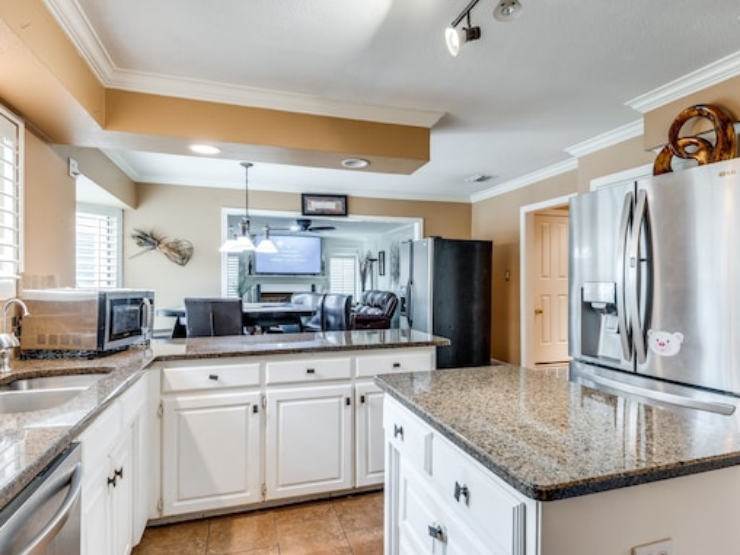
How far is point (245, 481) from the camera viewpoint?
228 centimetres

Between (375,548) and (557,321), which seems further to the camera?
(557,321)

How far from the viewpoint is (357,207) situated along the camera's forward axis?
579cm

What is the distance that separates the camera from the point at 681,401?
1.91m

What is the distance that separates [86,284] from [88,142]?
2040 mm

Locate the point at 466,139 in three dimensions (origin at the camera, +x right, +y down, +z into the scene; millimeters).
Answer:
(810, -1156, 3587)

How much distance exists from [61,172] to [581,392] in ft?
10.1

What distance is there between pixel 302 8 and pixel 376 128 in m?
1.08

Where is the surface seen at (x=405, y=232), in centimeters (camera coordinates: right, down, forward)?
(71, -89, 849)

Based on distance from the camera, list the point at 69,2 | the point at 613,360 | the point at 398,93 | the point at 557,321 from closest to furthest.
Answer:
the point at 69,2 < the point at 613,360 < the point at 398,93 < the point at 557,321

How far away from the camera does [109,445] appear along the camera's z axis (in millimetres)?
1540

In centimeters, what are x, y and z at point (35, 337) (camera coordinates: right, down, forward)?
(-163, 29, 207)

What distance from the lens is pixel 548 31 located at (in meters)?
2.05

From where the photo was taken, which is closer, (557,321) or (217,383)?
(217,383)

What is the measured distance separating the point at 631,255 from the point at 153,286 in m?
4.82

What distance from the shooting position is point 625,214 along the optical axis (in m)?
2.16

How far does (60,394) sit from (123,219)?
12.1ft

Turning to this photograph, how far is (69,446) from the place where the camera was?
1.19m

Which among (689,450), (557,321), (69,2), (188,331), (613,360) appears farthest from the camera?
(557,321)

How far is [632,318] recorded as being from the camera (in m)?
2.11

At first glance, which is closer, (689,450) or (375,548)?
(689,450)

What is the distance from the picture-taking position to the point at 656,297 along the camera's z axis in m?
2.02

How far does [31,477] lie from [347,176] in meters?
4.39
